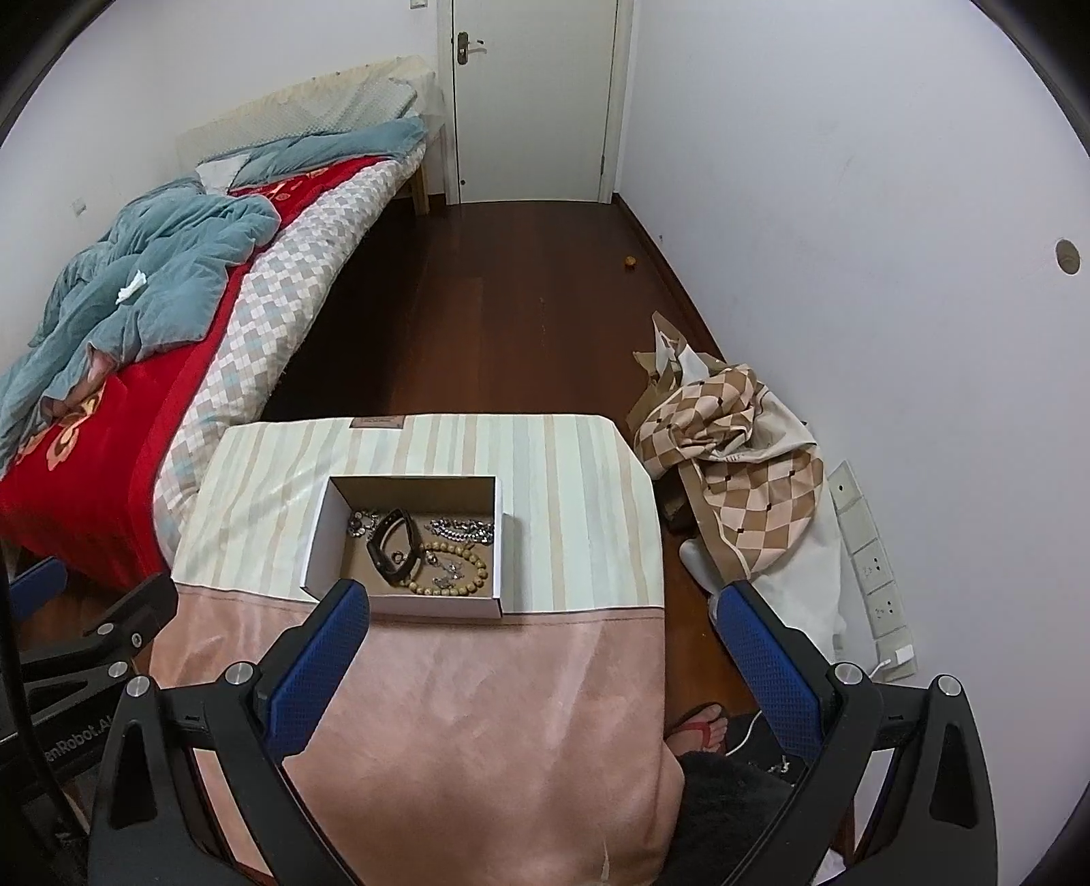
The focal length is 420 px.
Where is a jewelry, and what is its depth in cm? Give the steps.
Location: (456, 530)
Endpoints: (429, 529), (493, 533)
Size in the image = √((493 − 429)² + (533 − 529)²) = 64 px
Actual size ≈ 6.8 cm
Distance = focal length × actual size / size in the image = 420 × 6.8 / 64 = 44.6 cm
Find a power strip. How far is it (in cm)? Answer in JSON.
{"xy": [883, 613], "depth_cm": 53.6}
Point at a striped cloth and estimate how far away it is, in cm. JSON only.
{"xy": [580, 518], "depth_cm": 44.2}
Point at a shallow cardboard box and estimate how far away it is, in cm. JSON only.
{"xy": [334, 555], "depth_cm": 38.3}
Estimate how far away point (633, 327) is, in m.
1.369
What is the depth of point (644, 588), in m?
0.401
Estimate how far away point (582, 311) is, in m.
1.404
